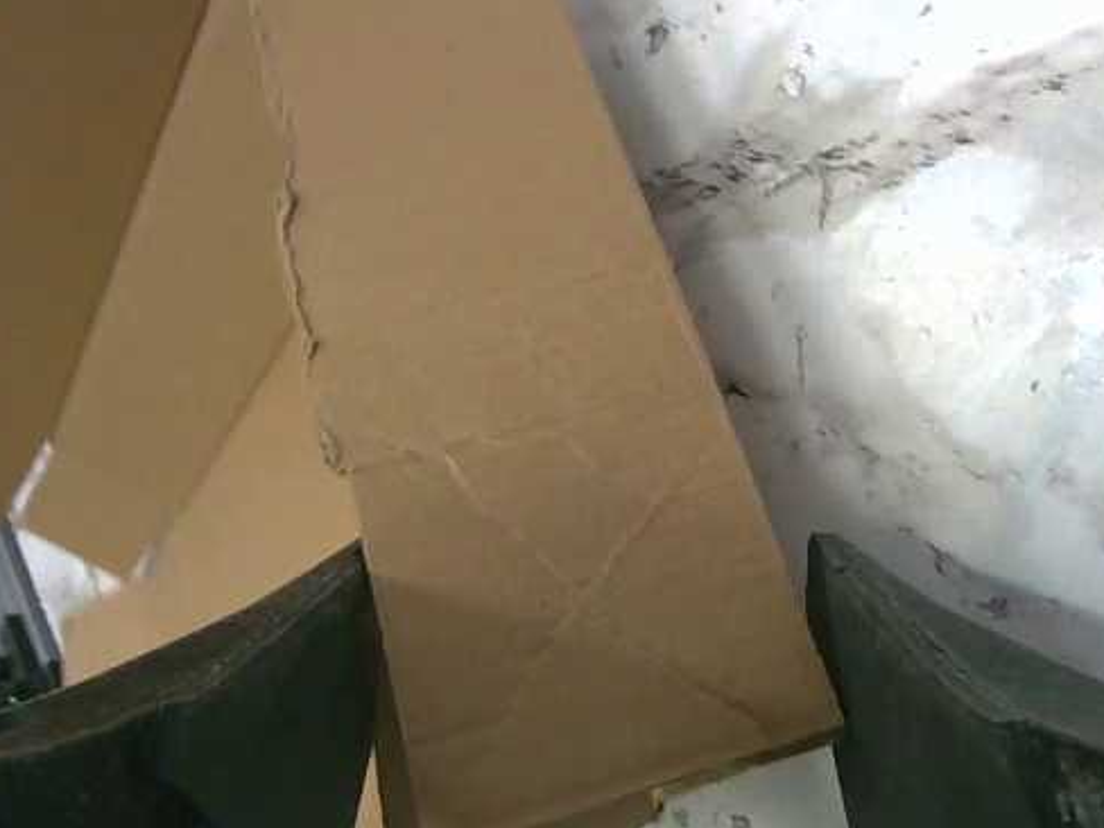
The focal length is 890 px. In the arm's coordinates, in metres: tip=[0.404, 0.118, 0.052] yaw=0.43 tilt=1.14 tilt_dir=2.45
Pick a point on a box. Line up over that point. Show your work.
Box: pixel (347, 154)
Where the gripper would land: (599, 554)
Offset right in the picture ≈ -0.033 m
Offset up in the picture ≈ 0.072 m
Picture right, in the arm's axes = (cos(yaw), sin(yaw)) = (cos(0.43), sin(0.43)) = (0.909, 0.417)
Picture up, in the arm's axes = (-sin(yaw), cos(yaw)) = (-0.417, 0.909)
Move = offset right × picture right + offset up × picture up = -0.033 × (0.909, 0.417) + 0.072 × (-0.417, 0.909) = (-0.060, 0.052) m
Target = tip + move = (0.404, 0.118) + (-0.060, 0.052) = (0.344, 0.170) m
Length of the move = √((-0.060)² + 0.052²) = 0.079 m
Already lined up (within 0.02 m)? 0.079 ≥ 0.02, so no
